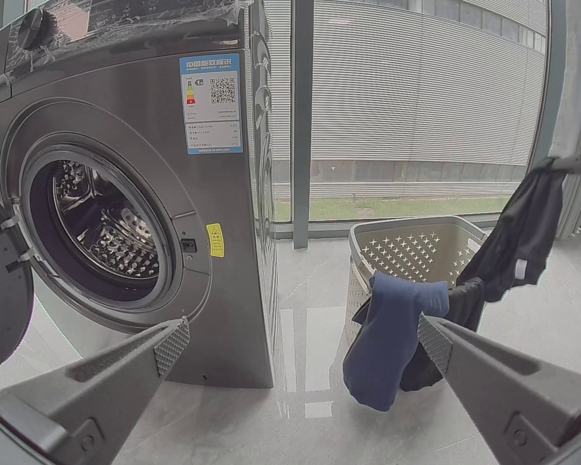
Checking point (193, 15) against point (516, 142), the one with less depth is point (193, 15).
The z-distance from the camera to point (343, 208) is 120.7 cm.
The z-distance from the camera to point (377, 47) is 80.7 cm.
The actual distance between point (137, 282) and point (193, 15) is close to 49.9 cm.
The range from the camera to point (137, 282) is 47.9 cm.
